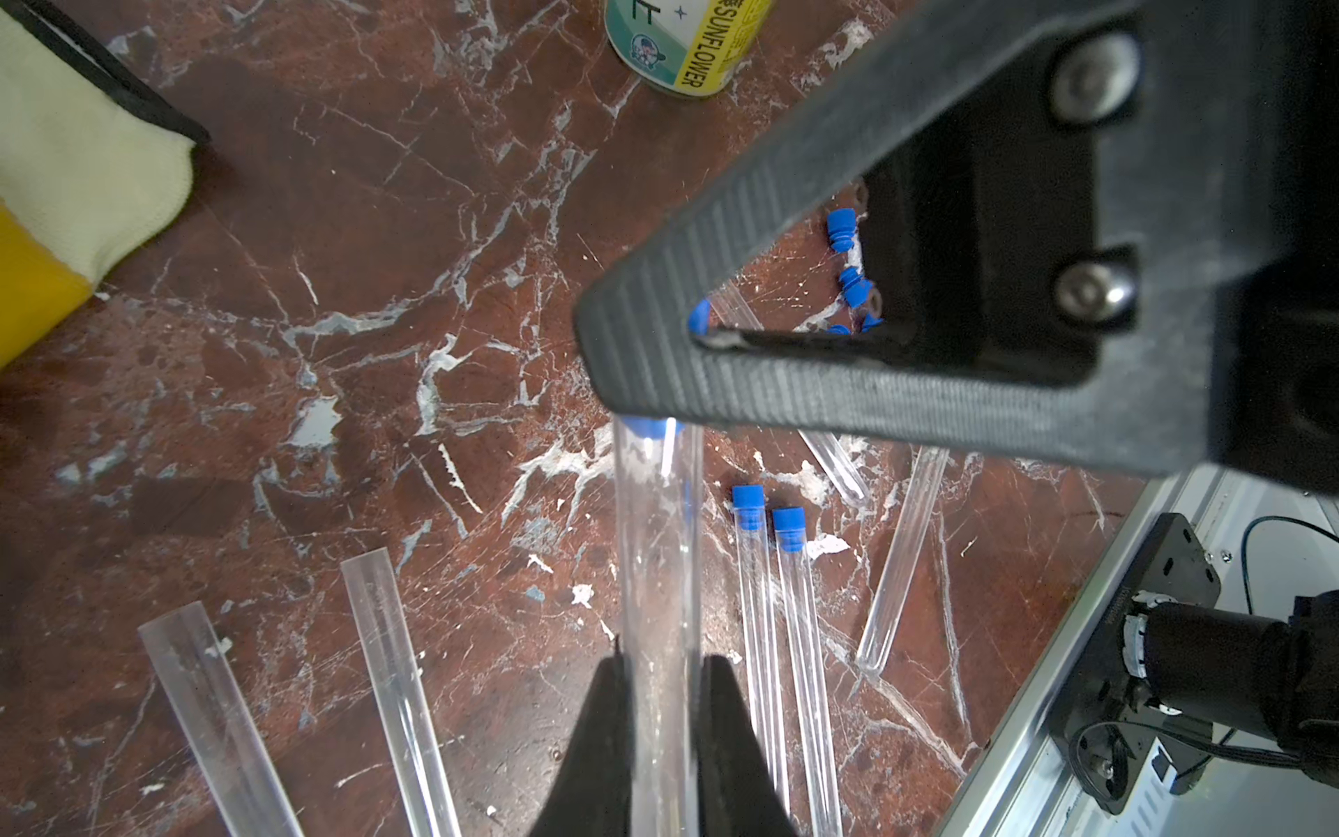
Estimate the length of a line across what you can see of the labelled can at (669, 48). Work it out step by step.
Physical size ≈ 7.0 cm
Opposite edges: (614, 48), (748, 48)
Size in the image = 748 − 614 = 134 px
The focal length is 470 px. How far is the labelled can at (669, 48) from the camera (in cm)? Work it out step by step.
Depth = focal length × physical size / size in the image = 470 × 7.0 / 134 = 24.6 cm
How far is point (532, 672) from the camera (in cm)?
19.7
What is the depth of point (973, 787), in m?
0.267
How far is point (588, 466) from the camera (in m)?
0.217
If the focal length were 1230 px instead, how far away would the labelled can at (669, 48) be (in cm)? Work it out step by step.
Depth = focal length × physical size / size in the image = 1230 × 7.0 / 134 = 64.3 cm
